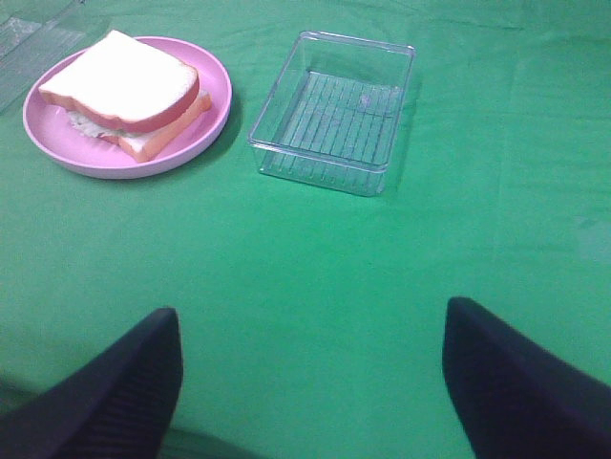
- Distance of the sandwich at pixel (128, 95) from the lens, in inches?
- Approximately 18.2in.
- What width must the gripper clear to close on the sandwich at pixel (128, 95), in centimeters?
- Something like 11.8cm.
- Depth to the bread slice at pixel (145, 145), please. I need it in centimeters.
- It's roughly 46.6cm from the lens.
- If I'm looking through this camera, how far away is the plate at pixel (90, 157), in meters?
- 0.471m from the camera.
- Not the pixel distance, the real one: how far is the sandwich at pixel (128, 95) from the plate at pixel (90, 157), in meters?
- roughly 0.072m
